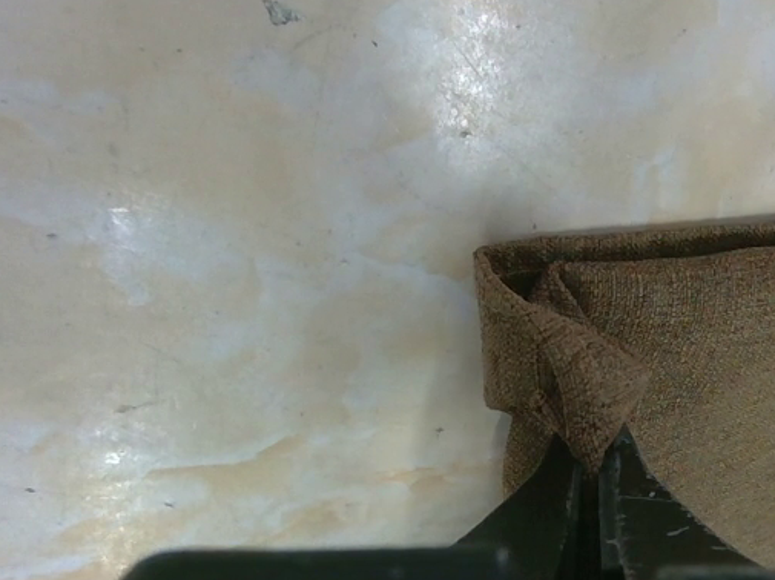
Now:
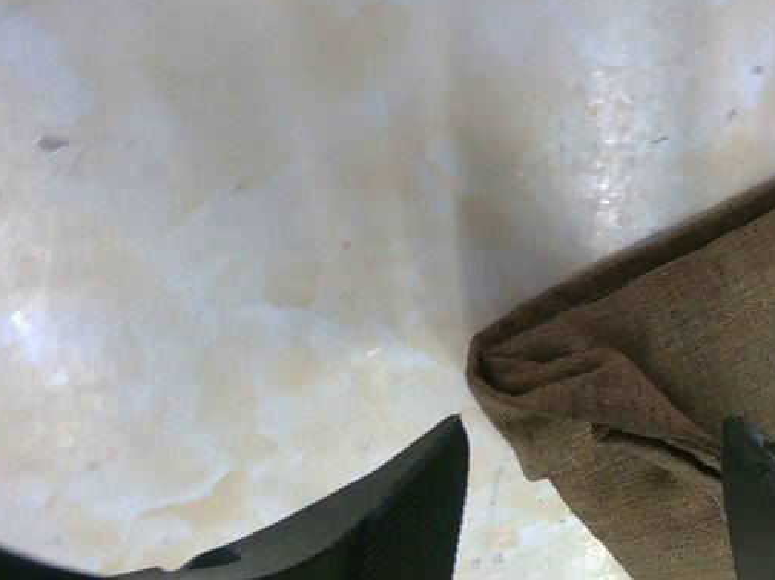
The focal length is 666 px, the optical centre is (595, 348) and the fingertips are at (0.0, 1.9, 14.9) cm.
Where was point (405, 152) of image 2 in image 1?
[636, 149]
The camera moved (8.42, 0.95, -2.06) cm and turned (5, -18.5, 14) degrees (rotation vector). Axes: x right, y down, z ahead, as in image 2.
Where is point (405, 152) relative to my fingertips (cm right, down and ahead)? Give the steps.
Same point in image 1: (636, 149)
Lens distortion: small
Corrected for the turn = (636, 149) rotated by (-5, 18.5, -14) degrees = (812, 169)
Disparity in x = 812 - 405 = 407 px
Pixels from centre = 812 - 595 = 217 px
Depth = (focal length * move right - pixels from centre * move ahead) / disparity = (666 * 8.42 - 217 * (-2.06)) / 407 = (5607.72 - (-447.02)) / 407 = 6054.74 / 407 = 14.9 cm
Right of the camera = (x - centre x) * depth / focal length = (405 - 595) * 14.9 / 666 = -4.3 cm
Down from the camera = (y - centre y) * depth / focal length = (152 - 348) * 14.9 / 666 = -4.4 cm
From the fingertips = (right, down, depth) - fingertips = (-4.3, -4.4, 14.9) - (0.0, 1.9, 14.9) = (-4.3, -6.3, 0.0) cm
Would closing now pinch that exact spot? no
